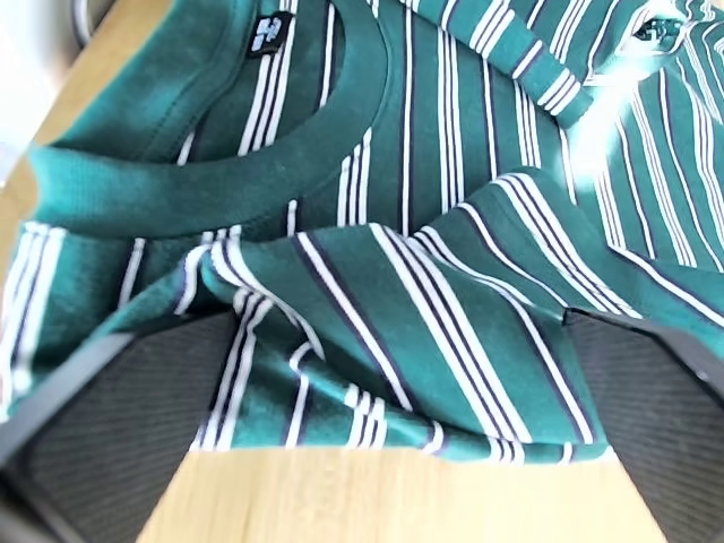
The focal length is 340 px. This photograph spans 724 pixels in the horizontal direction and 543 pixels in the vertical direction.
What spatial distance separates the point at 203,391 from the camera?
8.3 cm

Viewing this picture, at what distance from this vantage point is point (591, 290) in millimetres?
136

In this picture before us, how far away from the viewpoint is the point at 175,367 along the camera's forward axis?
7.2 centimetres

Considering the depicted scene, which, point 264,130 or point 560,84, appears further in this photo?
point 560,84

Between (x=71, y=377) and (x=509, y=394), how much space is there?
10.1 centimetres

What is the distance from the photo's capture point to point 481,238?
13.0 centimetres

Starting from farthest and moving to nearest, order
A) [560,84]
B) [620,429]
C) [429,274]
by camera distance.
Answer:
[560,84] → [429,274] → [620,429]

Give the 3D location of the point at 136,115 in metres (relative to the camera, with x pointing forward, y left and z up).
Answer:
(0.099, 0.068, 0.050)

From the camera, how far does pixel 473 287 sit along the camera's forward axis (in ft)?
0.346

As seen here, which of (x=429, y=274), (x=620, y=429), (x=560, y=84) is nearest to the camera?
(x=620, y=429)

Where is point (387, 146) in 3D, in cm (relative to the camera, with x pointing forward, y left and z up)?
(14.0, -0.6, 5.9)

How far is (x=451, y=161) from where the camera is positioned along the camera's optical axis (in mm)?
150

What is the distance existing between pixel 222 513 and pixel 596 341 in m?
0.107

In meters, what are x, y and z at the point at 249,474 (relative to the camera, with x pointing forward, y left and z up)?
(0.096, 0.034, -0.051)

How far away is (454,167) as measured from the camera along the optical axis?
14.9 centimetres

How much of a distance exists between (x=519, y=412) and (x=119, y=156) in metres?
0.134

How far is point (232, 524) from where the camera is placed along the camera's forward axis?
0.301 feet

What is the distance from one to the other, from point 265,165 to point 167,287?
0.168 ft

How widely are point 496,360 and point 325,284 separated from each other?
0.055 meters

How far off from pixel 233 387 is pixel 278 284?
0.097 ft

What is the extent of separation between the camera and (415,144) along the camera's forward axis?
147mm

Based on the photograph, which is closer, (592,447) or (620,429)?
(620,429)
